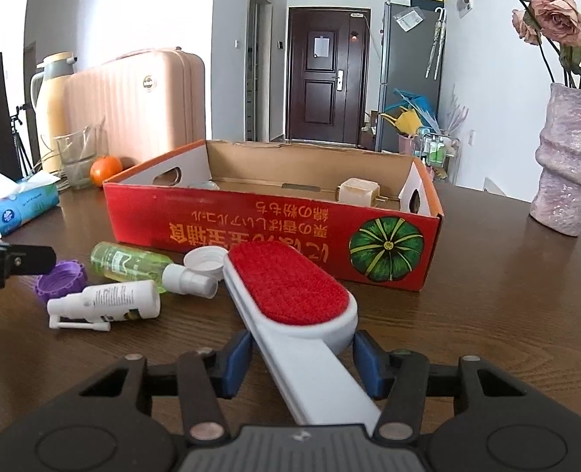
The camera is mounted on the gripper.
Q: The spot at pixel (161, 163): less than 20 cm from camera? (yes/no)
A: no
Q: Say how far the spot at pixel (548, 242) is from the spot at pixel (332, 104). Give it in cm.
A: 452.6 cm
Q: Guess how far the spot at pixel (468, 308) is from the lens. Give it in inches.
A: 9.3 in
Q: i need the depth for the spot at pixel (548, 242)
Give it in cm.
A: 36.0 cm
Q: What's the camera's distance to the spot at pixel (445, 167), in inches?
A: 70.4 in
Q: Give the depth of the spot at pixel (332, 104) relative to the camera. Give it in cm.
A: 443.8 cm
